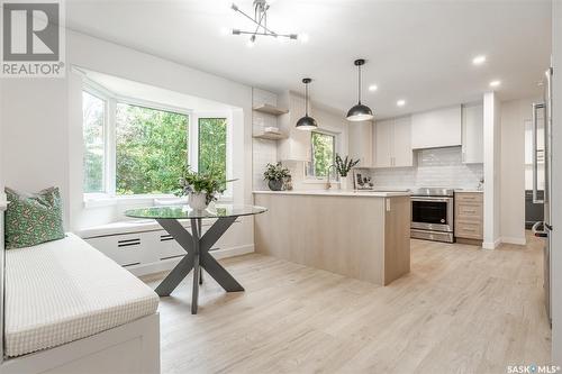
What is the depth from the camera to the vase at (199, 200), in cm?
260.9
